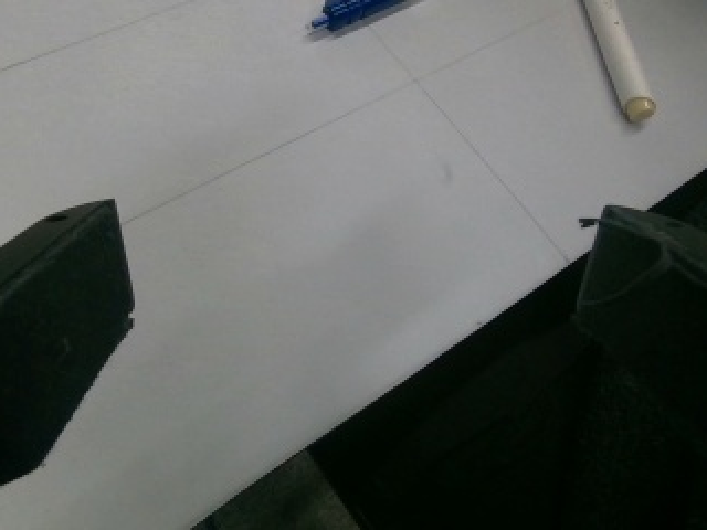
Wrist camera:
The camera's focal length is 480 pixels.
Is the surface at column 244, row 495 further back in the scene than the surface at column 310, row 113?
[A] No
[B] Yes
[A]

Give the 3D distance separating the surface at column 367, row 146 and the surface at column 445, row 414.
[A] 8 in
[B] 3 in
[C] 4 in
[C]

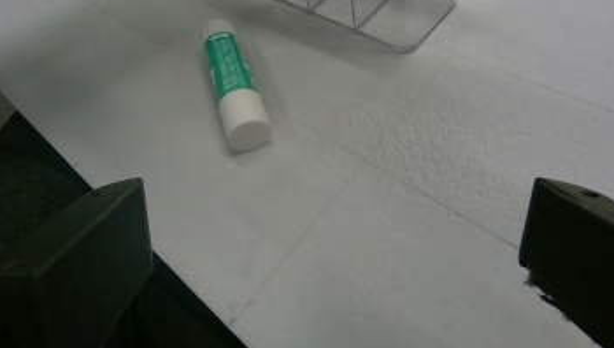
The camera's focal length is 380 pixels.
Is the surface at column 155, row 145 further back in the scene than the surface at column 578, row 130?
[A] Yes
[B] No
[A]

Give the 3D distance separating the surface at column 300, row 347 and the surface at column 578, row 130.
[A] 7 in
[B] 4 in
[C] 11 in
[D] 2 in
[A]

